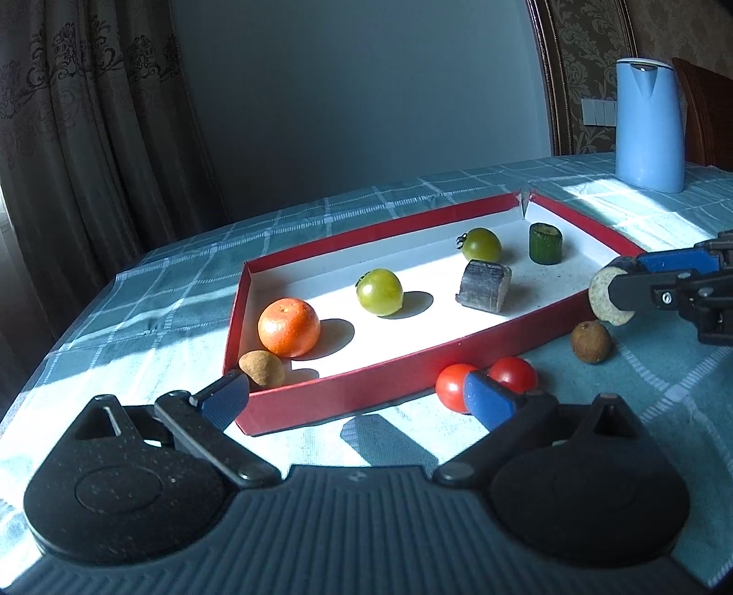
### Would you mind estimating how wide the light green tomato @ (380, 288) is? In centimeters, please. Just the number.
3.2

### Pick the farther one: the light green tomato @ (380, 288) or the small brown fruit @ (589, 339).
light green tomato

